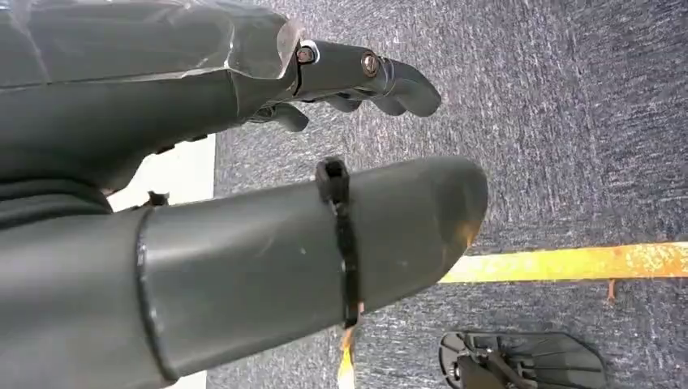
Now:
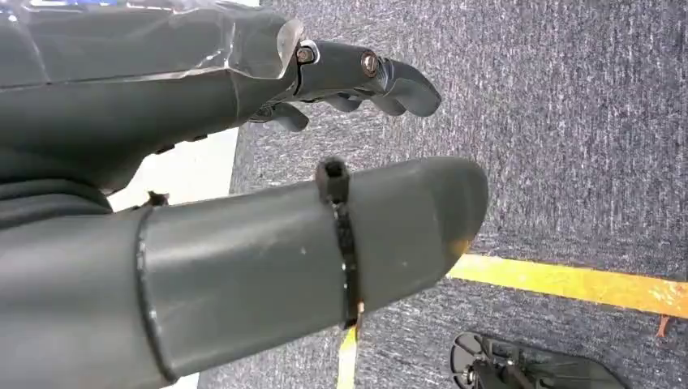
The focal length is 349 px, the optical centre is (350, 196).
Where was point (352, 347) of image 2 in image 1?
[349, 371]
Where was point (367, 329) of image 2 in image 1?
[360, 350]
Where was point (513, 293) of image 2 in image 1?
[484, 287]
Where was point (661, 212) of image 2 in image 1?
[589, 188]
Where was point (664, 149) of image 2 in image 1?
[579, 134]
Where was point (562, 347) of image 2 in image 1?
[535, 327]
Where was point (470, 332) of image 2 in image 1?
[453, 331]
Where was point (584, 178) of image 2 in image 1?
[522, 171]
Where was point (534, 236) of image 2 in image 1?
[492, 230]
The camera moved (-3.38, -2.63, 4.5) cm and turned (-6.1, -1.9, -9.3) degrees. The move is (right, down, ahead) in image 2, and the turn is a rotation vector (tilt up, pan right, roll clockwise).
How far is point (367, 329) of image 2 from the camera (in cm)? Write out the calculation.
Same point in image 1: (360, 350)
Lens distortion: small
Corrected for the turn = (360, 350) rotated by (6.1, 1.9, 9.3) degrees = (350, 308)
Disparity in y = 308 - 329 = -21 px
Pixels from centre = 308 - 196 = 112 px
Depth = (focal length · move down - pixels from centre · move ahead) / disparity = (349 · (-2.63) - 112 · 4.5) / (-21) = (-917.87 - 504) / (-21) = -1421.87 / (-21) = 67.7 cm
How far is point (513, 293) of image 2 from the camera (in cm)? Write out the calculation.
Same point in image 1: (484, 287)
Lens distortion: small
Corrected for the turn = (484, 287) rotated by (6.1, 1.9, 9.3) degrees = (480, 270)
Disparity in x = 480 - 513 = -33 px
Pixels from centre = 480 - 350 = 130 px
Depth = (focal length · move right - pixels from centre · move ahead) / disparity = (349 · (-3.38) - 130 · 4.5) / (-33) = (-1179.62 - 585) / (-33) = -1764.62 / (-33) = 53.5 cm
